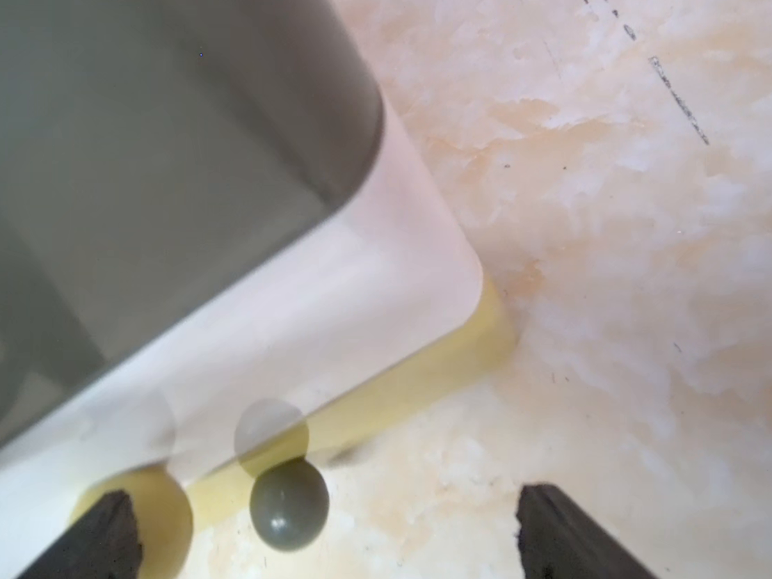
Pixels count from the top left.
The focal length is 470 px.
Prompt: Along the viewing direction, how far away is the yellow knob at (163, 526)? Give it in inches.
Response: 4.2

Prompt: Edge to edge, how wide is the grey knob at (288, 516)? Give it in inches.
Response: 1.1

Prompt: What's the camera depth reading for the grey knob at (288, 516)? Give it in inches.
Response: 6.2

